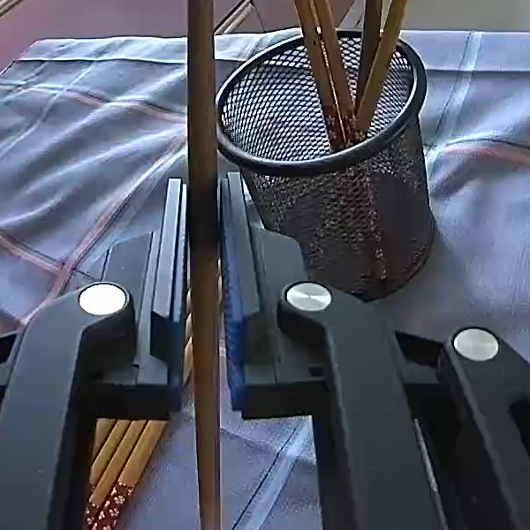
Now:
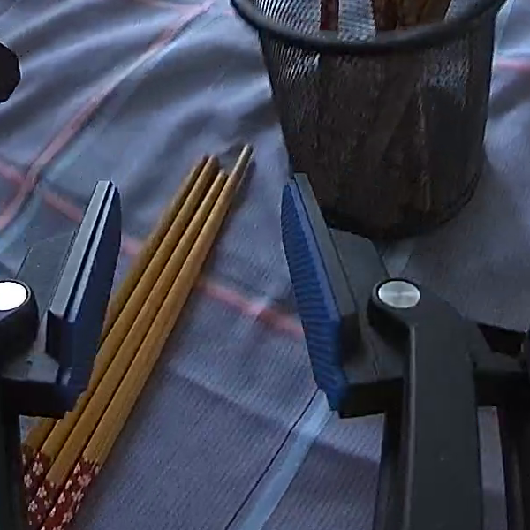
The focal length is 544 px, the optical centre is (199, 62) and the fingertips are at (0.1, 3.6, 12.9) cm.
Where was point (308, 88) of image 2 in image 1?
[279, 198]
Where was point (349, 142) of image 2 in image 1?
[317, 234]
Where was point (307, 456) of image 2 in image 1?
[291, 471]
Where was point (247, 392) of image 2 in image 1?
[245, 426]
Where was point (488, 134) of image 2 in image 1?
[438, 212]
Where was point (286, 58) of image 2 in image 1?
[258, 179]
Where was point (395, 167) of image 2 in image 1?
[356, 248]
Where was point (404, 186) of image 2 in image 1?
[364, 262]
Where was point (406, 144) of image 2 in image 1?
[363, 230]
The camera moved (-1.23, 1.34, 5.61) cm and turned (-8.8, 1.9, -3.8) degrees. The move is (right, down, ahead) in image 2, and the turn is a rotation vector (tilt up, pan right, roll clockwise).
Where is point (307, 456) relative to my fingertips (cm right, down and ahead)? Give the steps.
In image 1: (291, 471)
Lens distortion: too large to triangulate
Depth by eye ≈ 13.2 cm
Right of the camera ≈ 3.3 cm
Down from the camera ≈ 12.1 cm
Offset = (right, down, depth) − fingertips = (3.3, 12.1, 13.2) − (0.1, 3.6, 12.9) = (3.2, 8.5, 0.3) cm
Between the fingers? no
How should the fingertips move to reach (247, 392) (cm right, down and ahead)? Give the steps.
In image 1: (245, 426)
Lens distortion: too large to triangulate
Depth by eye ≈ 15.5 cm
Right of the camera ≈ 1.6 cm
Down from the camera ≈ 10.9 cm
Offset = (right, down, depth) − fingertips = (1.6, 10.9, 15.5) − (0.1, 3.6, 12.9) = (1.5, 7.3, 2.6) cm
Between the fingers? no
